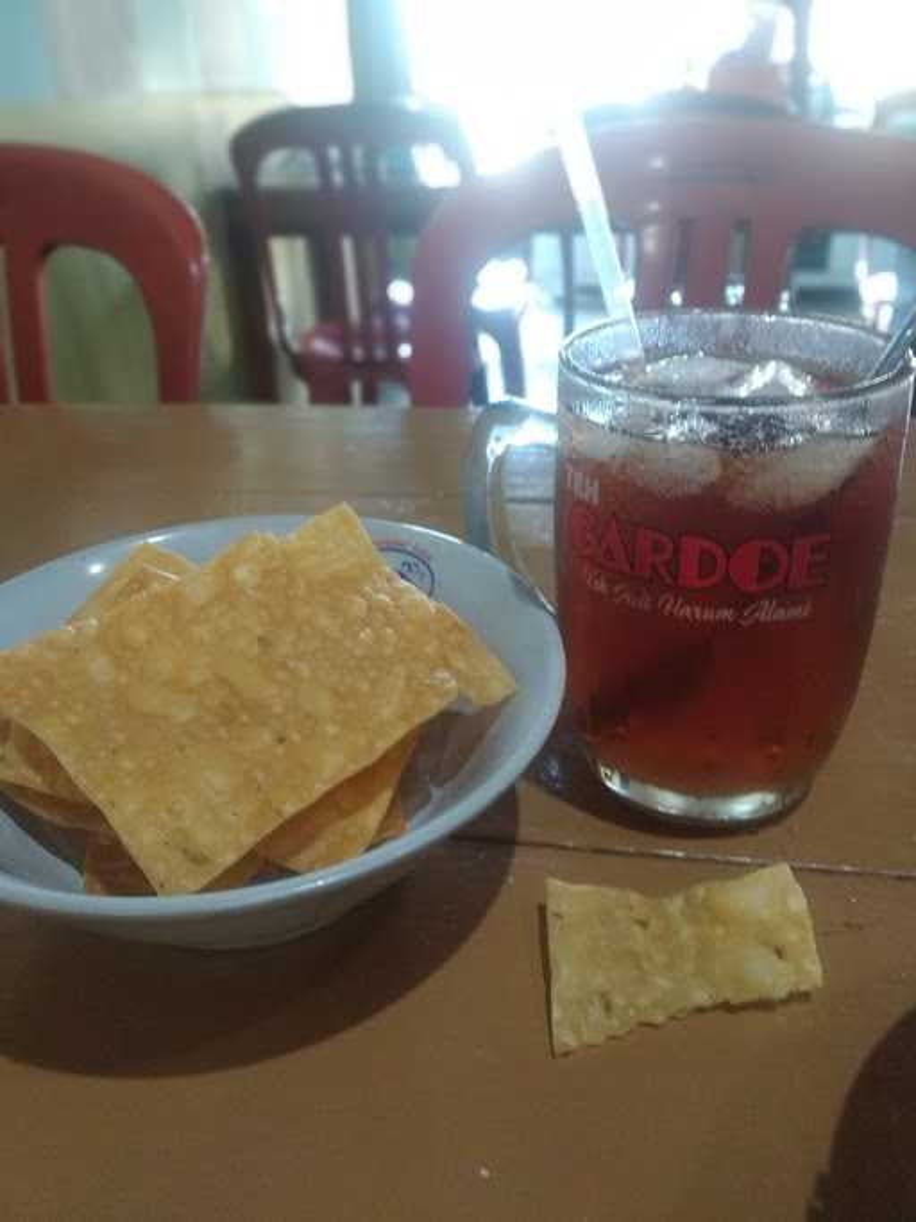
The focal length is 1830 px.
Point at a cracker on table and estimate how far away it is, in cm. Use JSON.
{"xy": [673, 950], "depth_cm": 44.9}
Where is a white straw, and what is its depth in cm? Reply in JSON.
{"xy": [598, 229], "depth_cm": 50.2}
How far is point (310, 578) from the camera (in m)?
0.48
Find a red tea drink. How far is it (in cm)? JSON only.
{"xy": [718, 602], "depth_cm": 45.0}
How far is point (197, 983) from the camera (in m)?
0.45
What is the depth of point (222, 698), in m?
0.45
